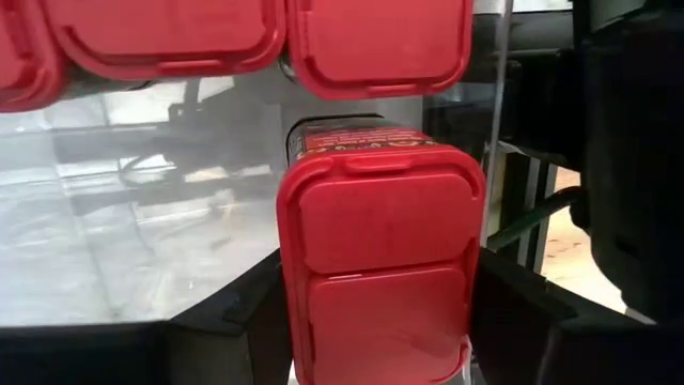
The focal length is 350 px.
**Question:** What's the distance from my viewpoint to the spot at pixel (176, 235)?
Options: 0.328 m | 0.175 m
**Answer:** 0.175 m

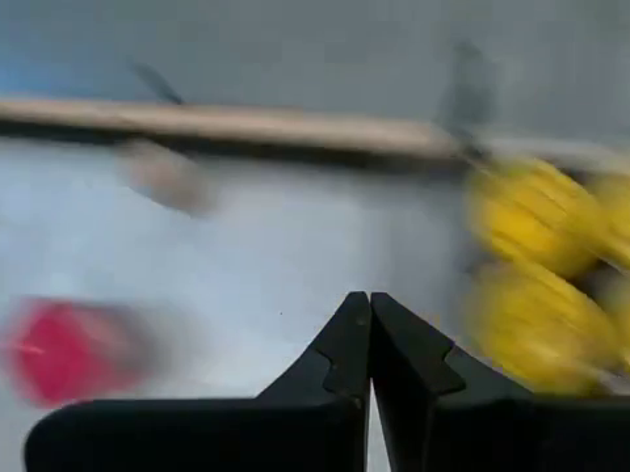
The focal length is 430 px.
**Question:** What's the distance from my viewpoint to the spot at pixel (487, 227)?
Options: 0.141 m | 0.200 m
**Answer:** 0.200 m

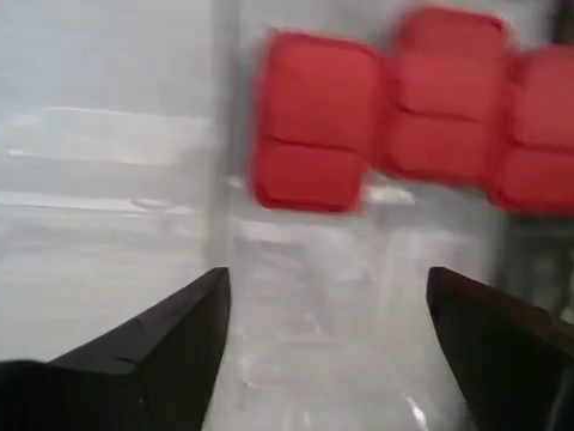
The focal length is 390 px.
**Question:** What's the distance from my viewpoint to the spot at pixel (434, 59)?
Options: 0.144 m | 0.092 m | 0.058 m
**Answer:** 0.144 m

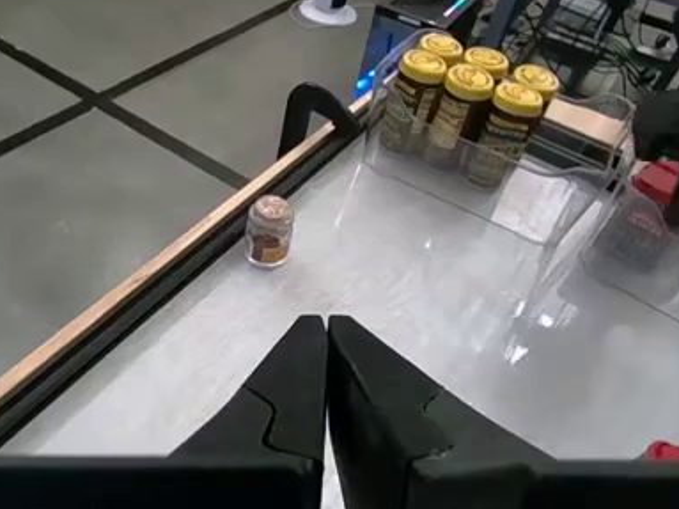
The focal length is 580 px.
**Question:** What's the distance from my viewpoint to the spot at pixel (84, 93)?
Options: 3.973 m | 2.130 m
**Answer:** 2.130 m

